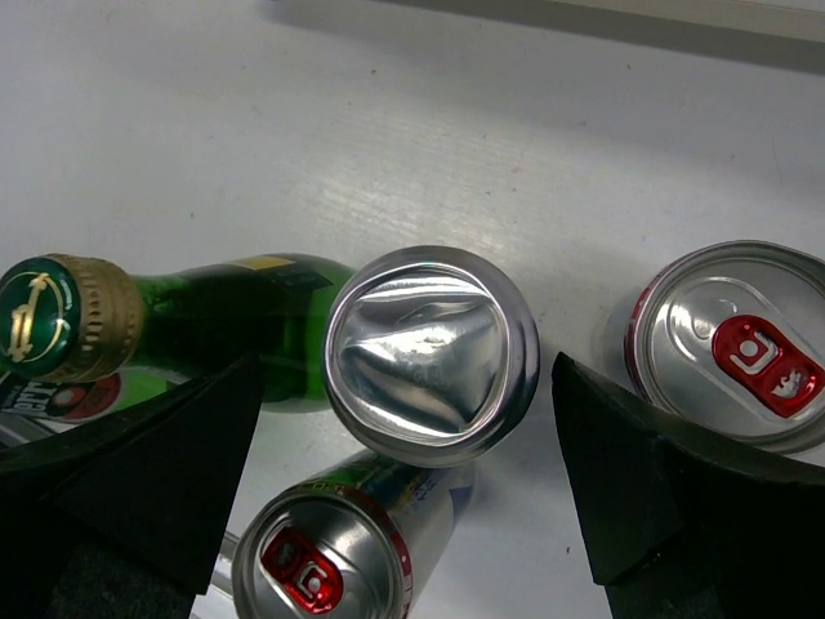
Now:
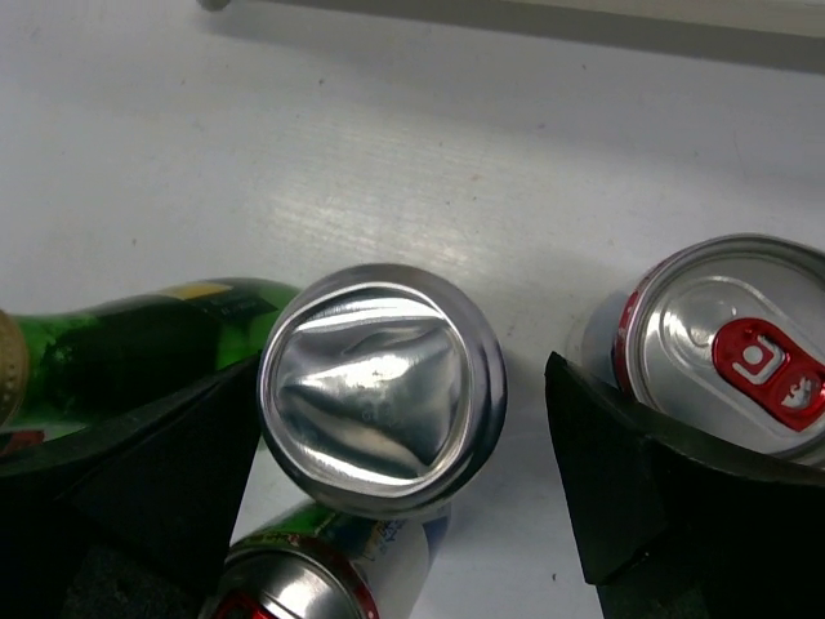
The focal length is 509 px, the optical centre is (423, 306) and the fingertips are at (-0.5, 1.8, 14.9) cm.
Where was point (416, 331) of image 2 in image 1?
[464, 306]
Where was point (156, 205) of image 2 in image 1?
[214, 182]
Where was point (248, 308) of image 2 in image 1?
[309, 282]
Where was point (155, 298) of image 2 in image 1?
[231, 267]
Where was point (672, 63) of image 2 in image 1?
[713, 67]
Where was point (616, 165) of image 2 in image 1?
[651, 165]
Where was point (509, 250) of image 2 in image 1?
[544, 241]
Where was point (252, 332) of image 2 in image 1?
[312, 302]
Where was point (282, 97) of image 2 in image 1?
[336, 85]
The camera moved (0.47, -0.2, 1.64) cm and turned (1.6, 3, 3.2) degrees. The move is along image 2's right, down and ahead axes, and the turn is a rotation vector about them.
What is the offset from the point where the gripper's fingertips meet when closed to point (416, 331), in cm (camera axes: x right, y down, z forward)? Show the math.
Same point in image 1: (464, 306)
Lens distortion: small
With the camera's turn undone = (464, 306) rotated by (-1.6, -3, -3.2) degrees = (438, 319)
Disparity in x = 438 - 416 = 22 px
Pixels from centre = 438 - 423 = 15 px
Depth = (focal length * move right - pixels from centre * move ahead) / disparity = (509 * 0.47 - 15 * 1.64) / 22 = (239.23 - 24.6) / 22 = 214.63 / 22 = 9.8 cm
Right of the camera = (x - centre x) * depth / focal length = (416 - 423) * 9.8 / 509 = -0.1 cm
Down from the camera = (y - centre y) * depth / focal length = (331 - 306) * 9.8 / 509 = 0.5 cm
From the fingertips = (right, down, depth) - fingertips = (-0.1, 0.5, 9.8) - (-0.5, 1.8, 14.9) = (0.4, -1.3, -5.1) cm
Would closing now pinch that exact spot? no
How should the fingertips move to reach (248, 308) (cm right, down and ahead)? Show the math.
Same point in image 1: (309, 282)
Lens distortion: small
With the camera's turn undone = (309, 282) rotated by (-1.6, -3, -3.2) degrees = (280, 303)
Disparity in x = 280 - 248 = 32 px
Pixels from centre = 280 - 423 = -143 px
Depth = (focal length * move right - pixels from centre * move ahead) / disparity = (509 * 0.47 - (-143) * 1.64) / 32 = (239.23 - (-234.52)) / 32 = 473.75 / 32 = 14.8 cm
Right of the camera = (x - centre x) * depth / focal length = (248 - 423) * 14.8 / 509 = -5.1 cm
Down from the camera = (y - centre y) * depth / focal length = (308 - 306) * 14.8 / 509 = 0.1 cm
From the fingertips = (right, down, depth) - fingertips = (-5.1, 0.1, 14.8) - (-0.5, 1.8, 14.9) = (-4.6, -1.7, -0.1) cm
Would closing now pinch that exact spot? maybe
